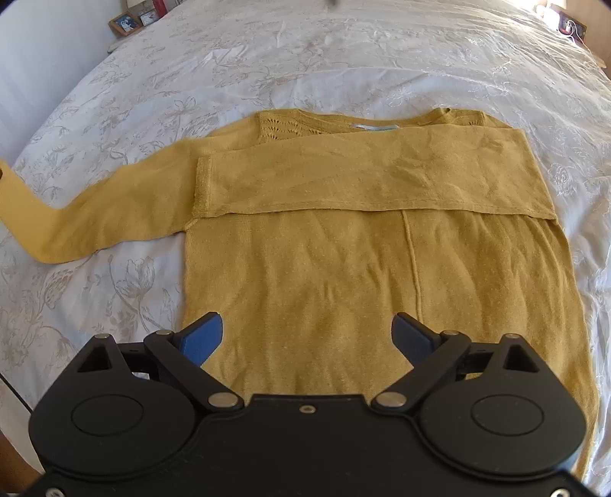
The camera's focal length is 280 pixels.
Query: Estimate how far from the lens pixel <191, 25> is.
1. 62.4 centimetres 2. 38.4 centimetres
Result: 1
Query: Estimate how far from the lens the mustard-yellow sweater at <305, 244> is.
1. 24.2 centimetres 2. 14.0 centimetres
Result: 1
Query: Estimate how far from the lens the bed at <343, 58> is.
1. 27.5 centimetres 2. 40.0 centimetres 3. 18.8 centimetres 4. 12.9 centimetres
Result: 2
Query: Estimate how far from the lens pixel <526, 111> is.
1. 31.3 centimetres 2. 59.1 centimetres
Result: 1
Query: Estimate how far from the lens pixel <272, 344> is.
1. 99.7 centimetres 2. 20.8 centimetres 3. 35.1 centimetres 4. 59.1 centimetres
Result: 2
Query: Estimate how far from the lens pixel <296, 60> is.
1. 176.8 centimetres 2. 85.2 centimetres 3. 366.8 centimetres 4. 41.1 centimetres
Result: 4
